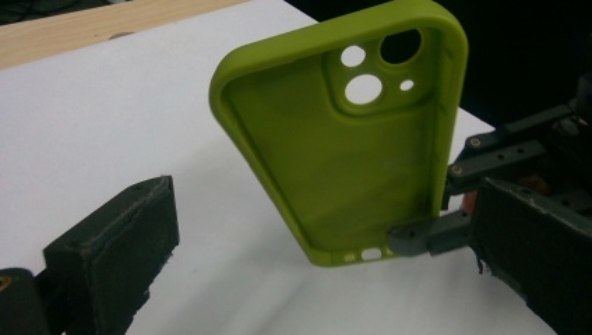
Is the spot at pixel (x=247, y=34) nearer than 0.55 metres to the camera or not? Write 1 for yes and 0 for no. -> 1
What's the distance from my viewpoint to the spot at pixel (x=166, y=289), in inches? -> About 7.3 inches.
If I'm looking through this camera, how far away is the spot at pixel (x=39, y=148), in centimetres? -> Its depth is about 22.1 centimetres.
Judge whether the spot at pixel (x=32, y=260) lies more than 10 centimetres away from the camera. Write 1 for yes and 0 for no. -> 1
